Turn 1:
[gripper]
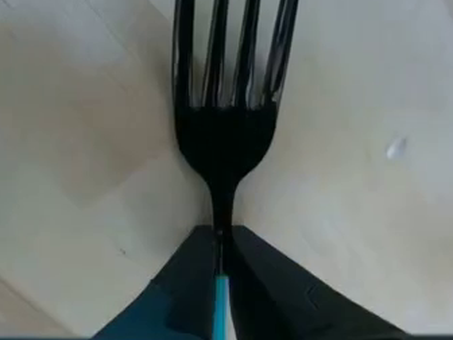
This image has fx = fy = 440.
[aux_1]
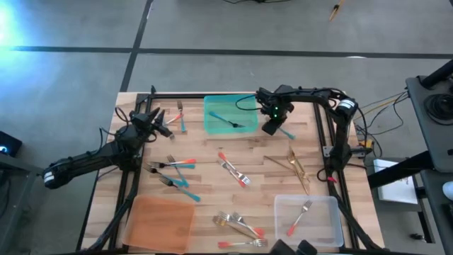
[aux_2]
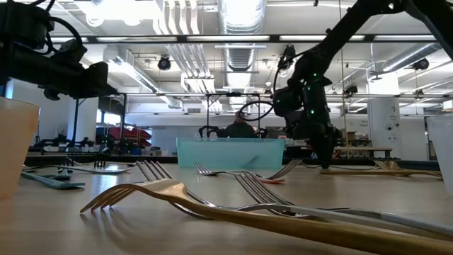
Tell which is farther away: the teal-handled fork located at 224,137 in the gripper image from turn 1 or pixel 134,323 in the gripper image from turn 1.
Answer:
the teal-handled fork located at 224,137 in the gripper image from turn 1
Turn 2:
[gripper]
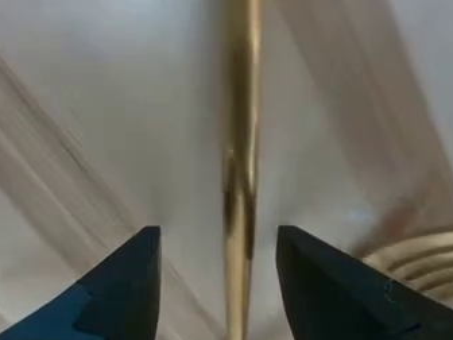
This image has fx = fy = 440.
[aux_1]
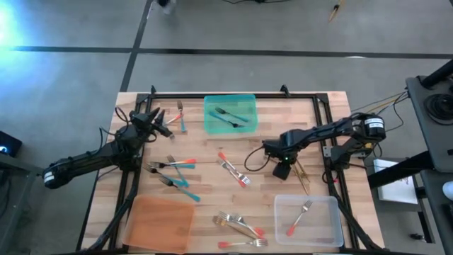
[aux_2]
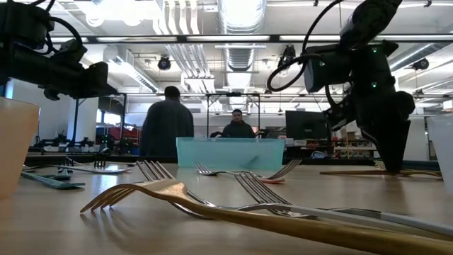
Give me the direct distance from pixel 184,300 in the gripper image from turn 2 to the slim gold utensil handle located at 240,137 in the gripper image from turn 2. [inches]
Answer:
2.1 inches
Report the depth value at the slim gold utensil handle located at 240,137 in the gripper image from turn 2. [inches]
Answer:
3.9 inches
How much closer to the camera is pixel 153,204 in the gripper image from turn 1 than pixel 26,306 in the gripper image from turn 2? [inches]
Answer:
1.1 inches
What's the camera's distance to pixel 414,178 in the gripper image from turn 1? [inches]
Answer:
4.1 inches
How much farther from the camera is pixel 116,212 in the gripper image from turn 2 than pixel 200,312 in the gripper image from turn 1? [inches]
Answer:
1.8 inches
